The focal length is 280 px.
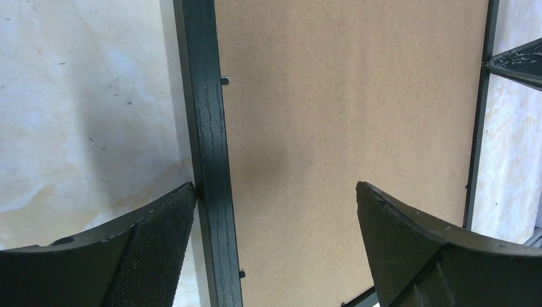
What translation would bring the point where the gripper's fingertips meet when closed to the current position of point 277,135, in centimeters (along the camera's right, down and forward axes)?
(0.1, -3.1, 2.4)

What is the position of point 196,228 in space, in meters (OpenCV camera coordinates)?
(-0.045, 0.043, 0.158)

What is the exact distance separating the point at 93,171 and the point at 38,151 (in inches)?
0.84

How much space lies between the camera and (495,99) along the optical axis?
0.363m

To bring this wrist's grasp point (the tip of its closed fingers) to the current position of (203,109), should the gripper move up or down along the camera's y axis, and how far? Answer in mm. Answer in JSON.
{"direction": "up", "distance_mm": 42}

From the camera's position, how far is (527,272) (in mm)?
48

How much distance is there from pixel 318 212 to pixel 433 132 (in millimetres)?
165

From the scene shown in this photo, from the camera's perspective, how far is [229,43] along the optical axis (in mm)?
147

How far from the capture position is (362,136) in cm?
21.9

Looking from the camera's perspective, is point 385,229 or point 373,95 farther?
point 373,95

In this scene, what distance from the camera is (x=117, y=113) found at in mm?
127

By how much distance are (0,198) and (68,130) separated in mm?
36

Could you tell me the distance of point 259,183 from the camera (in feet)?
0.562

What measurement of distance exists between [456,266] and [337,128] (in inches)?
5.68

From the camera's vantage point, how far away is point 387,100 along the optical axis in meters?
0.230

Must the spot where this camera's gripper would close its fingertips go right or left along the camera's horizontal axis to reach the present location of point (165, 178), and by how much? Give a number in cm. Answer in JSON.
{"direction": "left", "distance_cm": 5.7}

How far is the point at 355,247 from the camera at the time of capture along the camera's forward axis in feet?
0.777

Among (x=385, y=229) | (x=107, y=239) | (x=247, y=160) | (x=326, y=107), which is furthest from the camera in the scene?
(x=326, y=107)

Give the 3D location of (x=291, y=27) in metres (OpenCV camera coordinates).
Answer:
(0.010, -0.076, 0.167)

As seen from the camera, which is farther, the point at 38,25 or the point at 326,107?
the point at 326,107

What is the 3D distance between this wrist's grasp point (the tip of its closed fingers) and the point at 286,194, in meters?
0.037

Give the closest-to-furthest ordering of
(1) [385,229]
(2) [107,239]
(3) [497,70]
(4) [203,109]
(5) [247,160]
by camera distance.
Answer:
(2) [107,239] → (1) [385,229] → (4) [203,109] → (5) [247,160] → (3) [497,70]

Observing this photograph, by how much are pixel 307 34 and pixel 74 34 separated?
4.83 inches

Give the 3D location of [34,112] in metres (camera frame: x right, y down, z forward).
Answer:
(-0.098, -0.017, 0.111)

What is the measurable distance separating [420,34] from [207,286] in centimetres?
26.2

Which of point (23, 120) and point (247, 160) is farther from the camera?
point (247, 160)

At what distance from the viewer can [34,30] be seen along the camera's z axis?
0.107 meters
